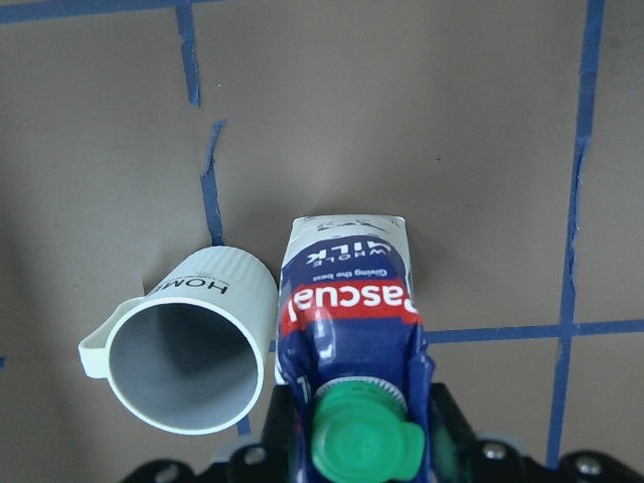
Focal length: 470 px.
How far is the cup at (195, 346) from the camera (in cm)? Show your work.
True span ≈ 11.6 cm
Opposite edges: (130, 410), (270, 274)
Apparent span = sqrt((270 - 130)^2 + (410 - 274)^2) = 195 px
Distance from the camera = focal length * true span / apparent span = 470 * 11.6 / 195 = 28.0 cm
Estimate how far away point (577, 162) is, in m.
0.30
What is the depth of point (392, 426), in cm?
12.5
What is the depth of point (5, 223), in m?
0.32
